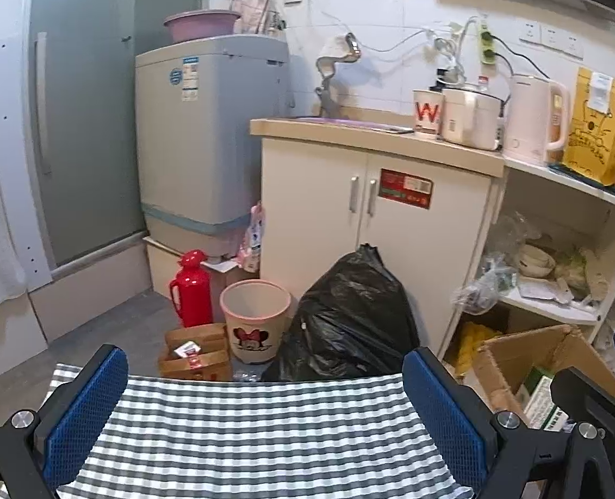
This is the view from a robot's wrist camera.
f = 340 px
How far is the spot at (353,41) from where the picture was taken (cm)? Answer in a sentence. That's 99.4 cm.
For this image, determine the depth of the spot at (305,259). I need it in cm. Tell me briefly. Maybe 108.5 cm.
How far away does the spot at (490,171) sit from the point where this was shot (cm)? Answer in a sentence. The camera is 70.0 cm from the spot at (490,171).
